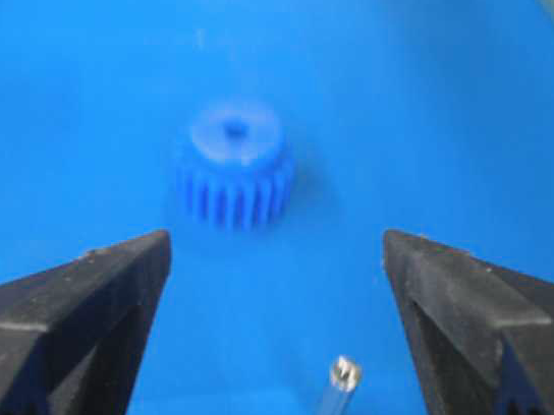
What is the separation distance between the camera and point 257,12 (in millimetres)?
477

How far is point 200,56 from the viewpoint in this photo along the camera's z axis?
0.44 meters

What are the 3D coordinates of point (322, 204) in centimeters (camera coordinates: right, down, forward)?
(2.5, -0.1, 37.1)

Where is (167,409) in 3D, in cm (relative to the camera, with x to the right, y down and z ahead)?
(-4.9, 9.0, 29.4)

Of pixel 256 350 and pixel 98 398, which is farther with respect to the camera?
pixel 256 350

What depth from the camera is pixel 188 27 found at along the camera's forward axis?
46.2cm

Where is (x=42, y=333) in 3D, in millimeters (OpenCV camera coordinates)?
(-33, 18, 93)

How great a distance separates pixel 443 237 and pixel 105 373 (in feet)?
0.88

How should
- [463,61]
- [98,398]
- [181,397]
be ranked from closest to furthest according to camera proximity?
[98,398] → [181,397] → [463,61]

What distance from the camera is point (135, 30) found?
1.511 feet

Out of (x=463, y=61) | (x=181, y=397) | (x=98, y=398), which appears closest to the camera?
(x=98, y=398)

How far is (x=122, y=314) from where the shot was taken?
0.12 metres

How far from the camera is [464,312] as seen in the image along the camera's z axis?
102 mm

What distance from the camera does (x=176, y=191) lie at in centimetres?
36.3

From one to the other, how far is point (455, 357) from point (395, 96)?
0.32 metres

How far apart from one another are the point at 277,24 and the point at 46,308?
394mm

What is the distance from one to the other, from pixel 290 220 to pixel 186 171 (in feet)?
0.21

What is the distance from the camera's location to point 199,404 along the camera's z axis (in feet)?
0.97

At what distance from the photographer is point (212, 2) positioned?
484mm

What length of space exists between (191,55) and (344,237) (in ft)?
0.57

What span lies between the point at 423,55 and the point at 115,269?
374 millimetres

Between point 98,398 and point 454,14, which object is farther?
point 454,14

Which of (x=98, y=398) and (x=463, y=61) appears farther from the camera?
(x=463, y=61)
